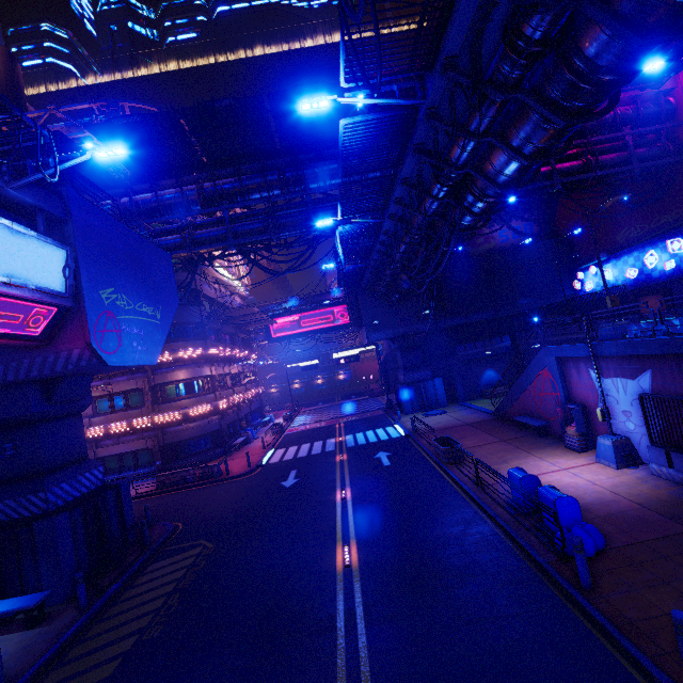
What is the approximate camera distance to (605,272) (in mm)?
27984

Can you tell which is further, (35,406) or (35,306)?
(35,406)

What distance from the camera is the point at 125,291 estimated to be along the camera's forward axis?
540 inches

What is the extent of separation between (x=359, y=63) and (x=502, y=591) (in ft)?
37.4

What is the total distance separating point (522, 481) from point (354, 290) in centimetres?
2357

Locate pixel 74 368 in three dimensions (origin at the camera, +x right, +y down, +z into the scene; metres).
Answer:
(-9.25, 0.94, 11.82)

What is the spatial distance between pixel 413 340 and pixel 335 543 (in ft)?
74.2

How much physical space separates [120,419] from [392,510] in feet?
76.4

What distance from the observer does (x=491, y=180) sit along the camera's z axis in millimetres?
10727

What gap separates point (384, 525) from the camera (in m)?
12.4

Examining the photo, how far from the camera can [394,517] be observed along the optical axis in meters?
12.9

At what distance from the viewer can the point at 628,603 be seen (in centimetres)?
690

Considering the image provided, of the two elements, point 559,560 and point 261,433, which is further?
point 261,433

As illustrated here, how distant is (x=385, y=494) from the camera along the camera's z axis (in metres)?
15.0

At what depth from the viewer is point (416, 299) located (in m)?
31.7

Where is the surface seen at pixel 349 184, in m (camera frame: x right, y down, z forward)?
(0.30, -5.92, 12.84)

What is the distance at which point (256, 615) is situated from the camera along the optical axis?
901cm

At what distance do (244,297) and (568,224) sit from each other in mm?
36572

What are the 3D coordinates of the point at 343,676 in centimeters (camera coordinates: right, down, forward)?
(3, 664, 677)

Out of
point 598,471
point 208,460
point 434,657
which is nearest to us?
point 434,657

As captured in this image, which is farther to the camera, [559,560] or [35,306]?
[35,306]

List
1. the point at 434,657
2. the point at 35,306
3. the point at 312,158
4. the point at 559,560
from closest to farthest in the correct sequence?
the point at 434,657, the point at 559,560, the point at 35,306, the point at 312,158

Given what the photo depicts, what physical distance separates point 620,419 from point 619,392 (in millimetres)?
1173
